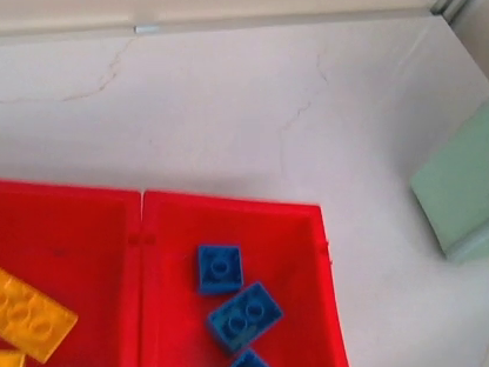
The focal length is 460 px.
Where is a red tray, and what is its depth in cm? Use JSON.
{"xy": [232, 206], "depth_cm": 30.2}
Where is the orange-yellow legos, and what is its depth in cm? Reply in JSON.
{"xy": [15, 312], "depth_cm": 28.1}
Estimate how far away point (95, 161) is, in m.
0.37
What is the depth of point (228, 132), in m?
0.42
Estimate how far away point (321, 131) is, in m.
0.46
